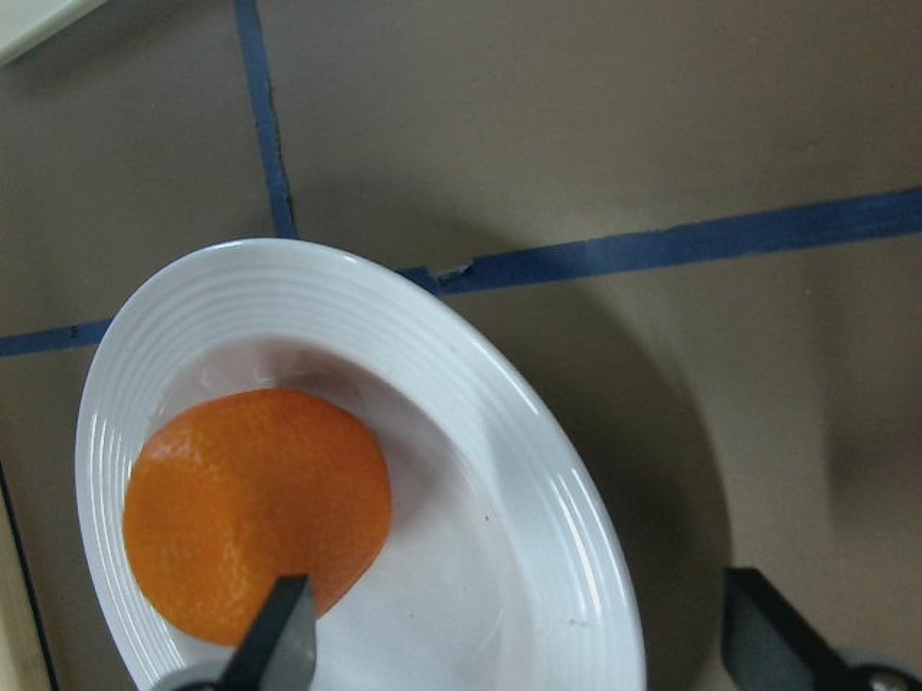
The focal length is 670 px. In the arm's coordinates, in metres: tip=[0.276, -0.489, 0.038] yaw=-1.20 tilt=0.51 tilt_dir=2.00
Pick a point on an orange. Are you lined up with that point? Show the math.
Orange: pixel (257, 488)
Spot straight below the gripper: (541, 556)
Gap right in the image ≈ -0.066 m
Gap up in the image ≈ 0.019 m
Image right, in the arm's axes = (cos(yaw), sin(yaw)) = (cos(-1.20), sin(-1.20)) = (0.362, -0.932)
Image up, in the arm's axes = (-sin(yaw), cos(yaw)) = (0.932, 0.362)
Move = gap right × image right + gap up × image up = -0.066 × (0.362, -0.932) + 0.019 × (0.932, 0.362) = (-0.006, 0.068) m
New position = tip + move = (0.276, -0.489) + (-0.006, 0.068) = (0.270, -0.421) m
Length of the move = √((-0.006)² + 0.068²) = 0.068 m
Lined up (within 0.02 m)? 0.068 ≥ 0.02, so no
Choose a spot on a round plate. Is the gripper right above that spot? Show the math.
Round plate: pixel (497, 583)
Spot straight below the gripper: (541, 556)
Gap right in the image ≈ -0.022 m
Gap up in the image ≈ -0.021 m
Image right, in the arm's axes = (cos(yaw), sin(yaw)) = (cos(-1.20), sin(-1.20)) = (0.362, -0.932)
Image up, in the arm's axes = (-sin(yaw), cos(yaw)) = (0.932, 0.362)
Move = gap right × image right + gap up × image up = -0.022 × (0.362, -0.932) + (-0.021) × (0.932, 0.362) = (-0.028, 0.013) m
New position = tip + move = (0.276, -0.489) + (-0.028, 0.013) = (0.248, -0.476) m
Length of the move = √((-0.028)² + 0.013²) = 0.031 m
Lined up (within 0.02 m)? 0.031 ≥ 0.02, so no
